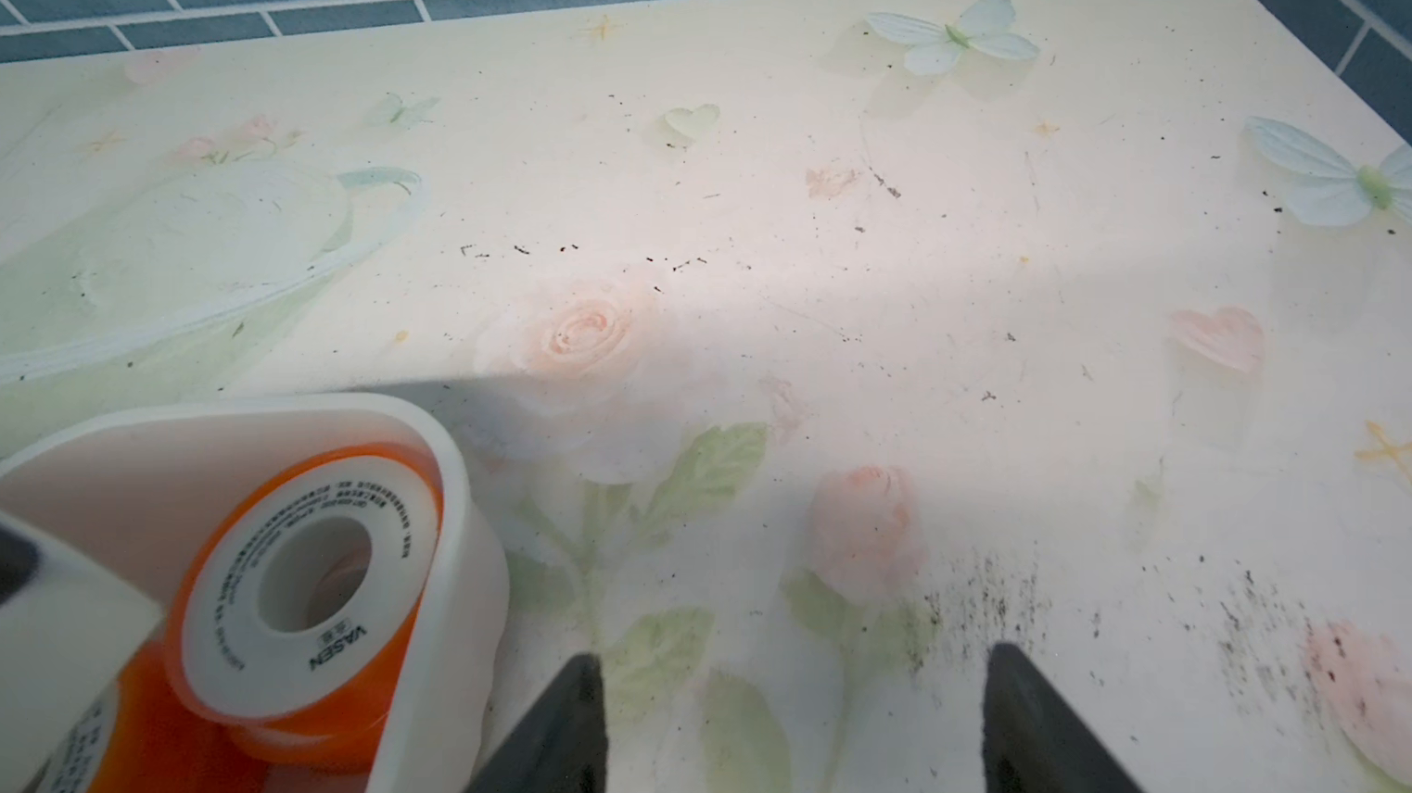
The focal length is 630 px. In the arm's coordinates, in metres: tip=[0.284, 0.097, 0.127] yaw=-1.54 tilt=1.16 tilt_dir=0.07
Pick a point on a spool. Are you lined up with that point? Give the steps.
Spool: pixel (301, 586)
Spot straight below the gripper: (816, 775)
Offset right in the image ≈ -0.152 m
Offset up in the image ≈ 0.040 m
Image right, in the arm's axes = (cos(yaw), sin(yaw)) = (cos(-1.54), sin(-1.54)) = (0.031, -1.000)
Image up, in the arm's axes = (-sin(yaw), cos(yaw)) = (1.000, 0.031)
Move = offset right × image right + offset up × image up = -0.152 × (0.031, -1.000) + 0.040 × (1.000, 0.031) = (0.035, 0.153) m
New position = tip + move = (0.284, 0.097) + (0.035, 0.153) = (0.319, 0.250) m
Length of the move = √(0.035² + 0.153²) = 0.157 m
Lined up (within 0.02 m)? 0.157 ≥ 0.02, so no
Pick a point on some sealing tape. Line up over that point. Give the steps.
Sealing tape: pixel (345, 752)
Spot straight below the gripper: (816, 775)
Offset right in the image ≈ -0.133 m
Offset up in the image ≈ 0.003 m
Image right, in the arm's axes = (cos(yaw), sin(yaw)) = (cos(-1.54), sin(-1.54)) = (0.031, -1.000)
Image up, in the arm's axes = (-sin(yaw), cos(yaw)) = (1.000, 0.031)
Move = offset right × image right + offset up × image up = -0.133 × (0.031, -1.000) + 0.003 × (1.000, 0.031) = (-0.001, 0.133) m
New position = tip + move = (0.284, 0.097) + (-0.001, 0.133) = (0.283, 0.230) m
Length of the move = √((-0.001)² + 0.133²) = 0.133 m
Already lined up (within 0.02 m)? 0.133 ≥ 0.02, so no
